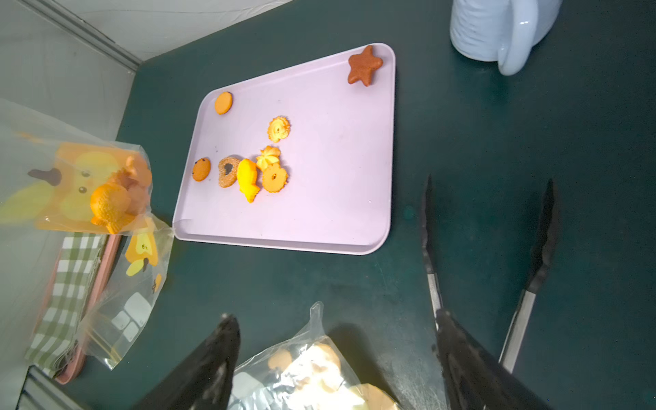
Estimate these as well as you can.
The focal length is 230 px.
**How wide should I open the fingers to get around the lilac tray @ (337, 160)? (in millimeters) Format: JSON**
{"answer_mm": 282}

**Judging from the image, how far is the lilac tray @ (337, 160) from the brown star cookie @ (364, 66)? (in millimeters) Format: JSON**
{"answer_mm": 128}

